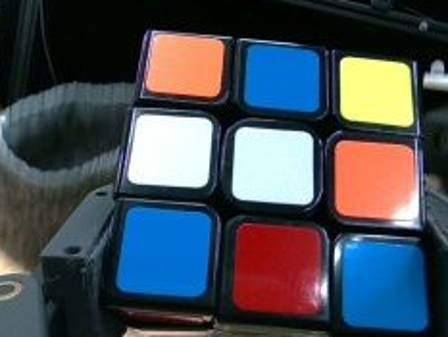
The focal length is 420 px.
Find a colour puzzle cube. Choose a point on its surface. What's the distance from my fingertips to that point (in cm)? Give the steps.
Where the fingertips would meet: at (248, 231), depth: about 11.4 cm
Colour puzzle cube: at (268, 226), depth: about 8.5 cm
Ahead = object depth - fingertip depth = 8.5 - 11.4 = -2.9 cm
Right of the fingertips: about 0.2 cm
Down from the fingertips: about -0.3 cm
Straight-line distance = sqrt(ahead^2 + right^2 + down^2) = sqrt((-2.9)^2 + 0.2^2 + (-0.3)^2) = 2.9 cm
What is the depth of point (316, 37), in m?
1.150
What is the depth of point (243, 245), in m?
0.084
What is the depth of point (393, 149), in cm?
8.9
